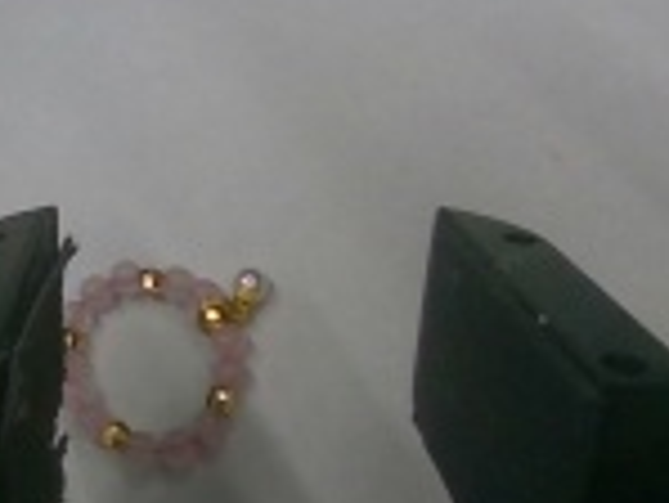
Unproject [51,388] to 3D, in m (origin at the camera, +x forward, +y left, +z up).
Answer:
(0.089, 0.027, -0.013)

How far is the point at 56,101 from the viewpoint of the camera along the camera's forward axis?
14.8 cm

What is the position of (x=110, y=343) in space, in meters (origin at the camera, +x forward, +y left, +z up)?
(0.128, 0.030, -0.012)

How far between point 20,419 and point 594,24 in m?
0.112

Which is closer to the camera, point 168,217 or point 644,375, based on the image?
point 644,375

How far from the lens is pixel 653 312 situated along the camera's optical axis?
0.431 feet

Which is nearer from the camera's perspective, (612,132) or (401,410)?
(401,410)

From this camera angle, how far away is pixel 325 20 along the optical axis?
0.156 m

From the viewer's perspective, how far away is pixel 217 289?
0.132 metres

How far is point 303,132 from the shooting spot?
145 millimetres

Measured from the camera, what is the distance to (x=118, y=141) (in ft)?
0.474

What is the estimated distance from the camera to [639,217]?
0.454 ft

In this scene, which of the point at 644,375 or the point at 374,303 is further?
the point at 374,303

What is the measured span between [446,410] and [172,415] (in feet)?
0.137

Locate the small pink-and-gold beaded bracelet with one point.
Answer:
[163,370]

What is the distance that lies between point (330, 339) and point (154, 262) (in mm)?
26

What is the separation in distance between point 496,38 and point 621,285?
4.4 centimetres

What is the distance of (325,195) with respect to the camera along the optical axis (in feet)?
0.459
